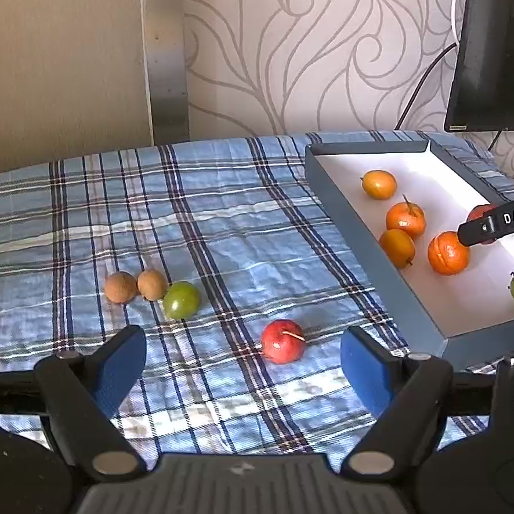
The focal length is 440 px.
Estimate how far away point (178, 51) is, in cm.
52.7
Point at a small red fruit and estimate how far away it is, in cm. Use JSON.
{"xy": [282, 342], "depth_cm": 27.4}
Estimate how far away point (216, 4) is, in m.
0.559
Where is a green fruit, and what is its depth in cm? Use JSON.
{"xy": [182, 300], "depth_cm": 31.2}
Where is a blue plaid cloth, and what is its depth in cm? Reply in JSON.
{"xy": [14, 246], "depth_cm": 38.2}
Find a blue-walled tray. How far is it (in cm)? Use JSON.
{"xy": [368, 241], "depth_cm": 34.3}
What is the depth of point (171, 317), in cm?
31.3
